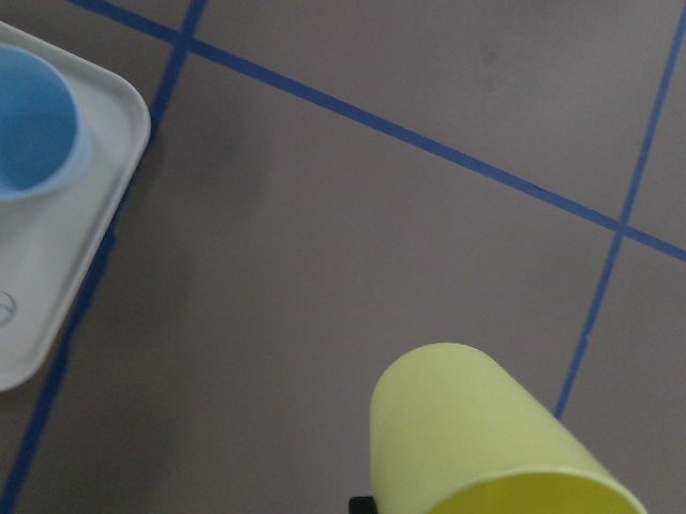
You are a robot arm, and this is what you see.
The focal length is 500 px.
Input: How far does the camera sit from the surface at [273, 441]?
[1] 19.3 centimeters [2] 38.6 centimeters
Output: 2
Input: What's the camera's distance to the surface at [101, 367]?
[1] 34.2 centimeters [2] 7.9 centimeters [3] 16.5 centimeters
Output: 1
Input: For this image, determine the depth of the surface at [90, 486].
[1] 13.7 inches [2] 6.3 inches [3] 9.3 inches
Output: 1
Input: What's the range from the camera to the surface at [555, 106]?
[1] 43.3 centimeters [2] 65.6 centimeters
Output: 1
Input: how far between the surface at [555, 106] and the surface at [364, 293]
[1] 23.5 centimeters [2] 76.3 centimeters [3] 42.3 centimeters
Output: 1
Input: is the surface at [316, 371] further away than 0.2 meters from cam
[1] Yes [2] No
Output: 1
